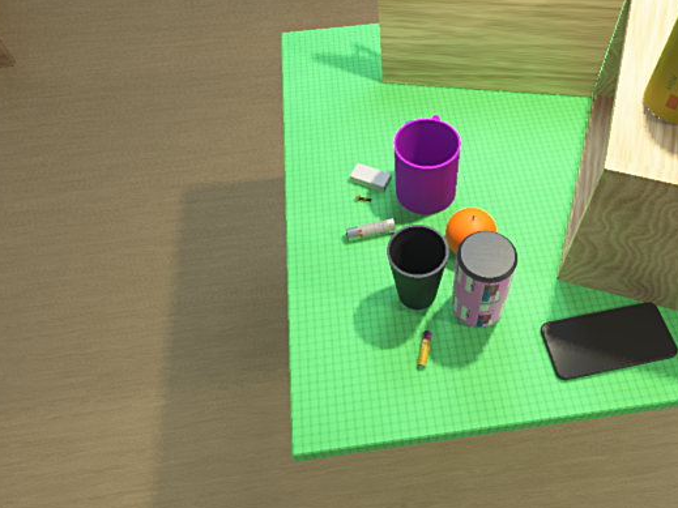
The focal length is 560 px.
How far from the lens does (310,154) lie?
2.816 ft

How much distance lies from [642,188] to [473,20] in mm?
398

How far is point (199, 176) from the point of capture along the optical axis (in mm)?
1971

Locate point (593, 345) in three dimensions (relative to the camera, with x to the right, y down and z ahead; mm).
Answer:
(302, 108, 642)

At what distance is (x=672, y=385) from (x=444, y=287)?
28.7 cm

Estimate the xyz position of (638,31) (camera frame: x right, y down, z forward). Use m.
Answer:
(0.345, -0.257, 0.610)

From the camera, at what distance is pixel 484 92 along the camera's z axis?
891mm

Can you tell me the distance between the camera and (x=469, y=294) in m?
0.617

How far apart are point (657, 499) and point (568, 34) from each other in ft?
3.674

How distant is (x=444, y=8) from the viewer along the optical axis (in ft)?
2.564

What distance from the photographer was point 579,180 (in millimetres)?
760

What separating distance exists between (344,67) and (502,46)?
273 mm

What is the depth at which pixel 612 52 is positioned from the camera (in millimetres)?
774

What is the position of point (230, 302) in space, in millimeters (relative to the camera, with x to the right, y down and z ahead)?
(-310, 138, 1702)

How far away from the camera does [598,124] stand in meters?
0.810

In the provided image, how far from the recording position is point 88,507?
145.3 cm
